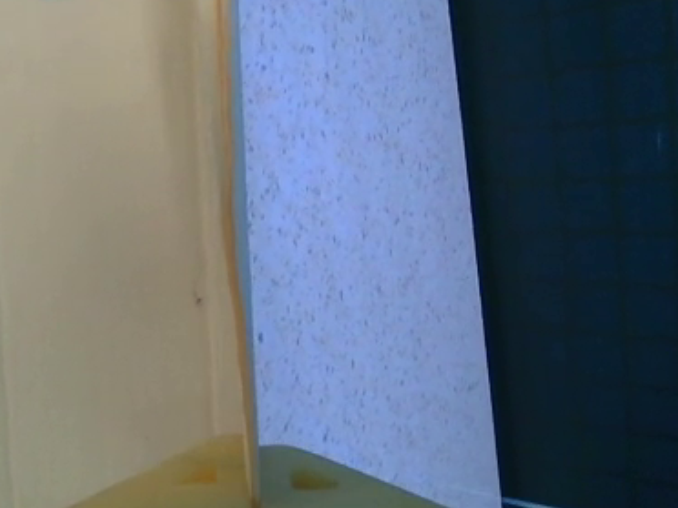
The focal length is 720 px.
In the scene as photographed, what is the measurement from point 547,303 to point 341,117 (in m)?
0.256

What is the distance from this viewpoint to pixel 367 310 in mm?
395

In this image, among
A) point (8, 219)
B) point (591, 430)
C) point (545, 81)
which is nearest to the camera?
point (8, 219)

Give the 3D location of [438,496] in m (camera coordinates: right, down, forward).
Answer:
(0.063, 0.158, 0.486)

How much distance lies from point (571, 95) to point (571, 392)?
22.0 centimetres

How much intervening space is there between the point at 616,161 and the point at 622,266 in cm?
7.4

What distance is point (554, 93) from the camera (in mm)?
493

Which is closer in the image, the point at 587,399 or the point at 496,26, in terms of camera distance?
the point at 496,26

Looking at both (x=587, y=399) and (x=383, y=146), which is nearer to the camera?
(x=383, y=146)

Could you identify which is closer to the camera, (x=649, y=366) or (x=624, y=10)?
(x=624, y=10)

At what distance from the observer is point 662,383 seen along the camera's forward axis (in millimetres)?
527

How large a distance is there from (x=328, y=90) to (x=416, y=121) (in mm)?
103

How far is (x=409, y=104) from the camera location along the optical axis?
0.433m

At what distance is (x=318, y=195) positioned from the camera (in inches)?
13.76

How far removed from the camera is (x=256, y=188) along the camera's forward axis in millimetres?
307

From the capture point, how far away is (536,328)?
55.6cm

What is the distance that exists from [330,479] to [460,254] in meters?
0.435

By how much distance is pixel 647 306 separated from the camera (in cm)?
51.3

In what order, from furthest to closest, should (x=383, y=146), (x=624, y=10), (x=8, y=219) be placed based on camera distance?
(x=624, y=10)
(x=383, y=146)
(x=8, y=219)

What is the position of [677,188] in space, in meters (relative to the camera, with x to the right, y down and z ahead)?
(0.213, -0.043, 0.480)

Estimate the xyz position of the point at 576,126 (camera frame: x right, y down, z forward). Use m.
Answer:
(0.157, -0.086, 0.494)

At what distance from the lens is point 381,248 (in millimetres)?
407

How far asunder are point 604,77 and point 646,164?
0.062m
